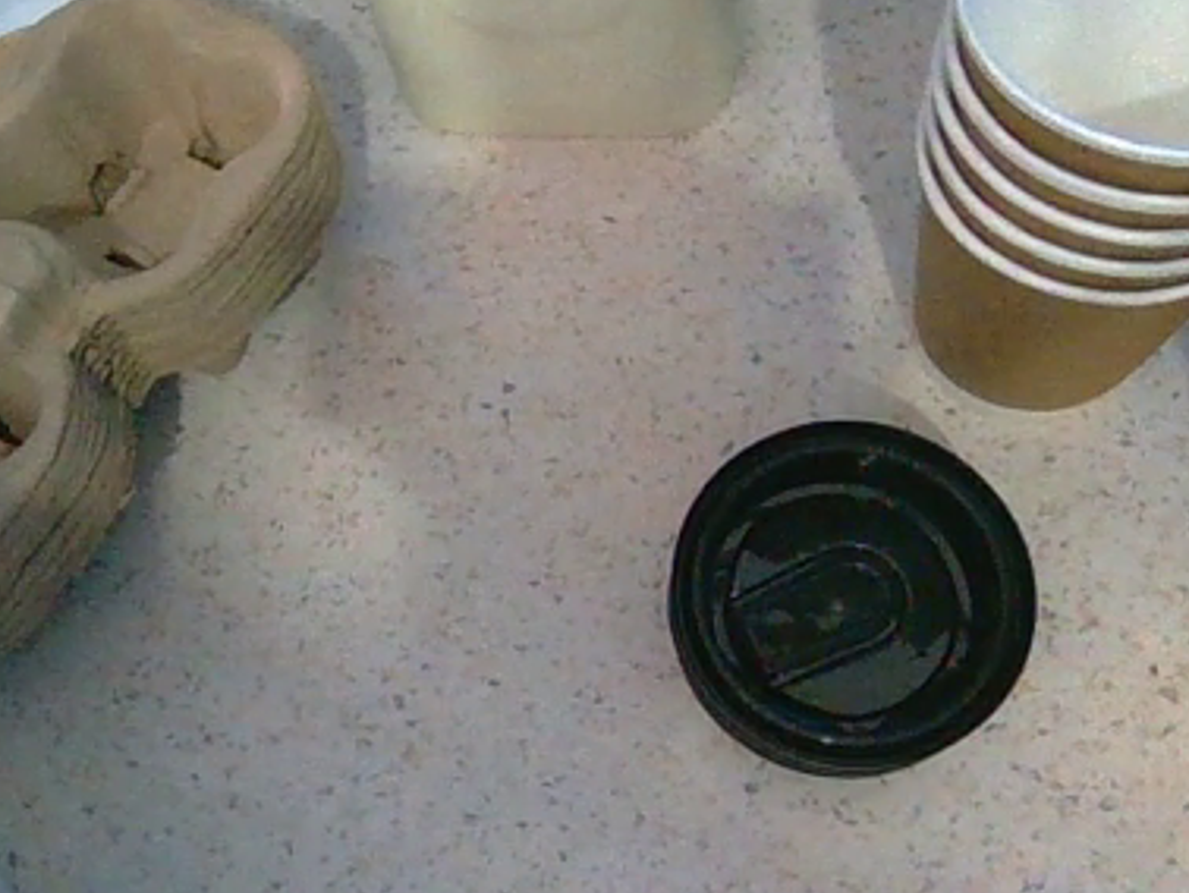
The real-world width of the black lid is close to 3.5 in.
